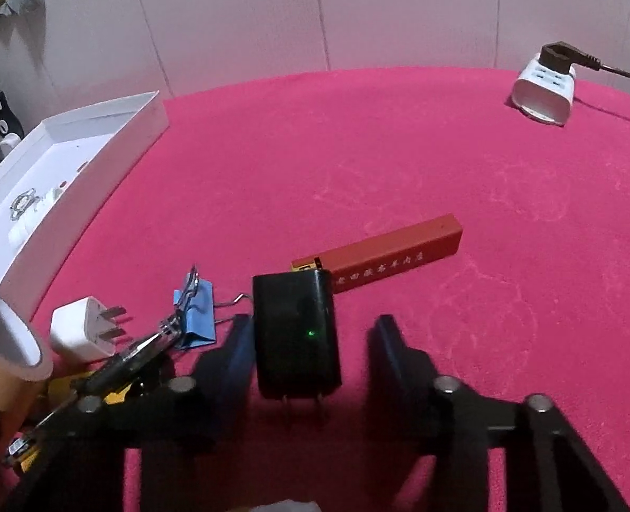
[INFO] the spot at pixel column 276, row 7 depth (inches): 10
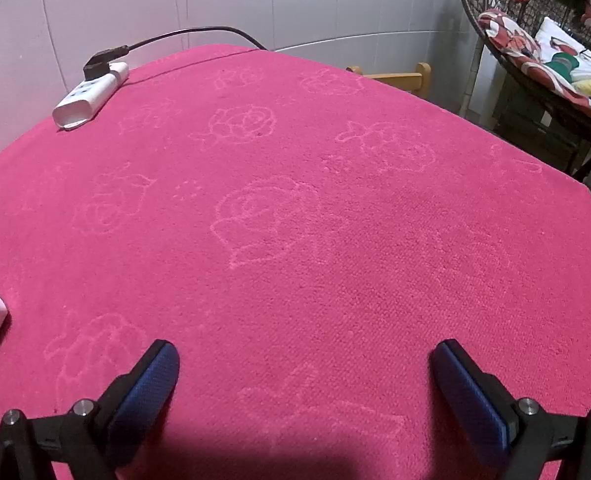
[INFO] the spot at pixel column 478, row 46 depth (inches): 41
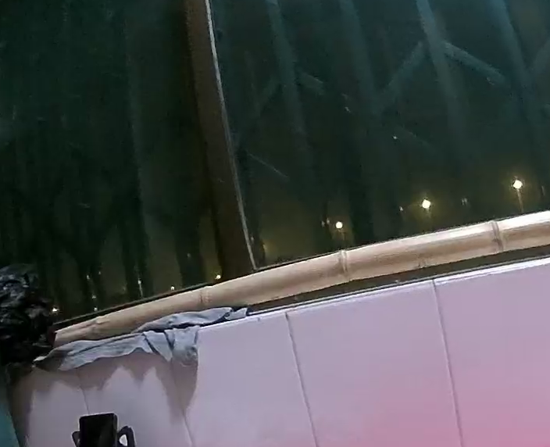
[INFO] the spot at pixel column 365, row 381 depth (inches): 23
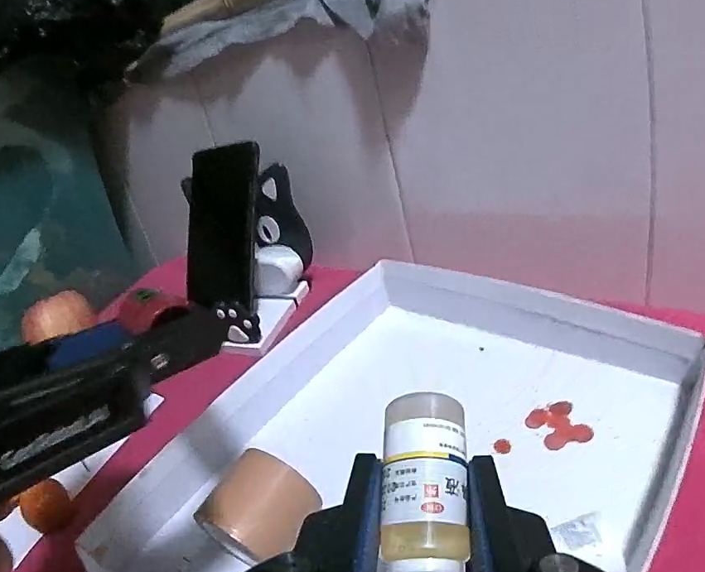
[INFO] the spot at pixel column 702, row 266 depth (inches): 12
